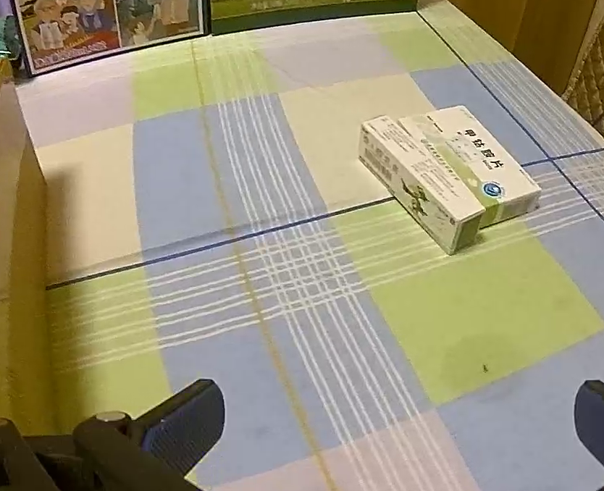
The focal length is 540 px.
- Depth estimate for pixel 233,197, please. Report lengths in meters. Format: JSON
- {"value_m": 0.425}
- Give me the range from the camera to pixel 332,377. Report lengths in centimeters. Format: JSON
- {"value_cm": 32.1}
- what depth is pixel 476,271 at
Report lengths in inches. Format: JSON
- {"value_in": 14.7}
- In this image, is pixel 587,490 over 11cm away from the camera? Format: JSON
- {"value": true}
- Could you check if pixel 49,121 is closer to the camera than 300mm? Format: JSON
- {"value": false}
